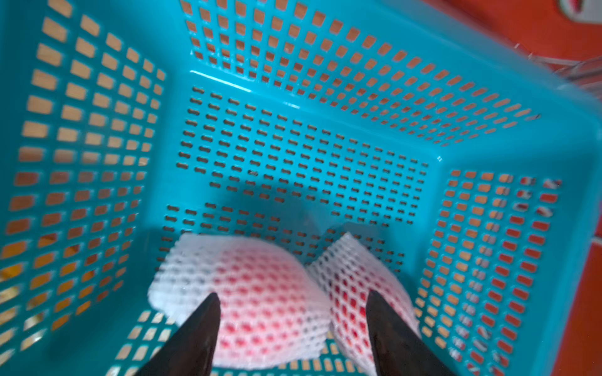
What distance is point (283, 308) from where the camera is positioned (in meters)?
0.14

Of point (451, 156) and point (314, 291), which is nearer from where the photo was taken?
point (314, 291)

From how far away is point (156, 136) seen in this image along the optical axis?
0.561ft

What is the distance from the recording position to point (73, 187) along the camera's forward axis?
0.387 feet

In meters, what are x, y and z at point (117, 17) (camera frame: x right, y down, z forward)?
(-0.099, -0.086, 0.118)

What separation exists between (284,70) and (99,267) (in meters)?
0.19

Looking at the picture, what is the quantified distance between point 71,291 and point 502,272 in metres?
0.32

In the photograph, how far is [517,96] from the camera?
13.3 centimetres

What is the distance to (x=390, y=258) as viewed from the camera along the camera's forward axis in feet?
0.78

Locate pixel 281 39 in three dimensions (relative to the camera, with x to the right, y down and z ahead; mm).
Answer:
(-8, -84, 131)

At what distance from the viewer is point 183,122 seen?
0.18 m

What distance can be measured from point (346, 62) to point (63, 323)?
0.770ft

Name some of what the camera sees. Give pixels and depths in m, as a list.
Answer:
- teal basket (326, 97): 0.181 m

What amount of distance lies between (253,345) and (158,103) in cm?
17.7

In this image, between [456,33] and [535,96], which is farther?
[535,96]

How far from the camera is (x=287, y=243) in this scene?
212 millimetres

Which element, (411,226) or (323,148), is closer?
(323,148)

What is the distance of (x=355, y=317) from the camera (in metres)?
0.17
